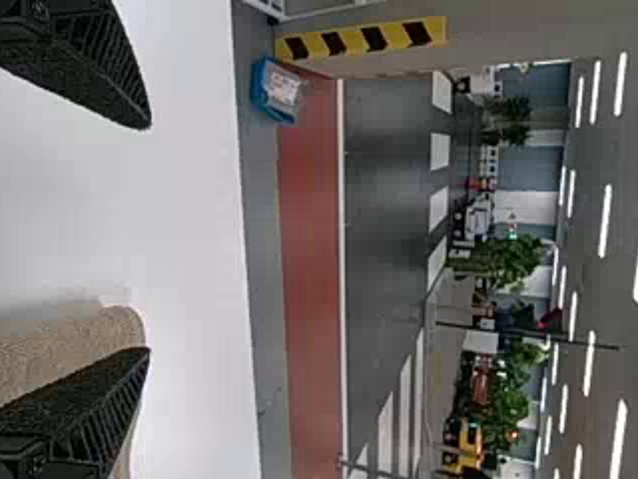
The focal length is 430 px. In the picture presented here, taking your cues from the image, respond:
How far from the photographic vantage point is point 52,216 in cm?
28.9

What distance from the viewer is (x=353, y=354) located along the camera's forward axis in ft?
11.818

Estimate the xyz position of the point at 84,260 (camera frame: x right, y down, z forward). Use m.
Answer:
(-0.170, 0.015, 0.312)

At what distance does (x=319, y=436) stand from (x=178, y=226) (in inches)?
117.15

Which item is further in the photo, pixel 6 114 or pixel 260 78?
pixel 260 78

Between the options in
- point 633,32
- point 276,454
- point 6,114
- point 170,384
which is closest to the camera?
point 6,114

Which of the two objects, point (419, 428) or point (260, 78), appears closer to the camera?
point (260, 78)

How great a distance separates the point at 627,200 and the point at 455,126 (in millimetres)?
3421

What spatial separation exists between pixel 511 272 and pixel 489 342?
4.037 meters

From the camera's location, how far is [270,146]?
2163mm

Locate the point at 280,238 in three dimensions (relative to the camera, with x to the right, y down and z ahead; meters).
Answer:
(-0.210, -0.005, 2.338)

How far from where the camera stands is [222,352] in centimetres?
47.0

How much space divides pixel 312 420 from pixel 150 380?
271.1 cm

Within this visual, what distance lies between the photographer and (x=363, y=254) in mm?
3694

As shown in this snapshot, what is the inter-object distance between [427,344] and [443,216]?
92.43 inches

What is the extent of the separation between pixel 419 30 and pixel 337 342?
2219mm

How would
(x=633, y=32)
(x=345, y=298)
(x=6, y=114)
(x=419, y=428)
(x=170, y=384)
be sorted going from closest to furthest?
(x=6, y=114) < (x=170, y=384) < (x=633, y=32) < (x=345, y=298) < (x=419, y=428)

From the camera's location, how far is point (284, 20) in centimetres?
199.0

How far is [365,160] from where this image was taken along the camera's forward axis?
3.624 m

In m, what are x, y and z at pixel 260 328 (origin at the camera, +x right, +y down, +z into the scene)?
(-0.296, 0.446, 2.175)

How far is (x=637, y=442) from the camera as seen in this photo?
5.134 meters

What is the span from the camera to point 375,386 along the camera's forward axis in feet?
13.871

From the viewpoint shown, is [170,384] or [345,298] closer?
[170,384]
